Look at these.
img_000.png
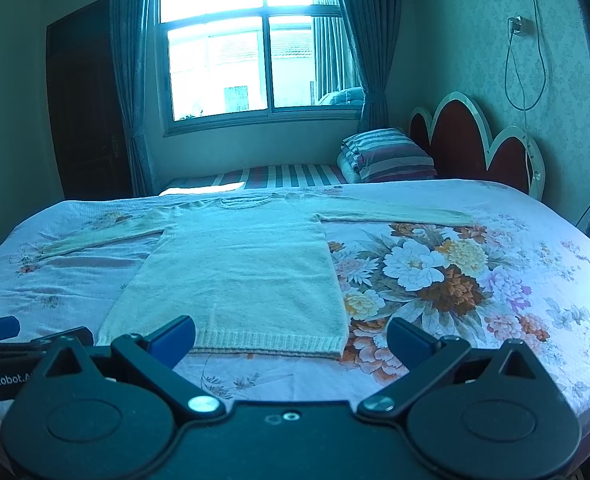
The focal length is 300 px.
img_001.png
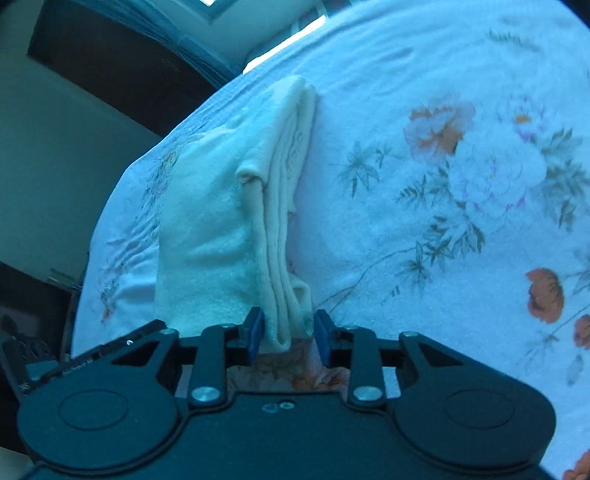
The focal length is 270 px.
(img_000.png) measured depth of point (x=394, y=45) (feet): 6
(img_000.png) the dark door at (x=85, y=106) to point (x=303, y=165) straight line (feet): 7
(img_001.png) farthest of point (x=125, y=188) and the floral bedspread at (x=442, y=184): point (x=125, y=188)
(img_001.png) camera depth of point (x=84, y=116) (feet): 6
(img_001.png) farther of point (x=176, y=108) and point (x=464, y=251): point (x=176, y=108)
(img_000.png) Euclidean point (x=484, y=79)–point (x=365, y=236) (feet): 5
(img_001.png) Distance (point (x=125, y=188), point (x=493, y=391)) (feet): 3
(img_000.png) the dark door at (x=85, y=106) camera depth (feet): 6
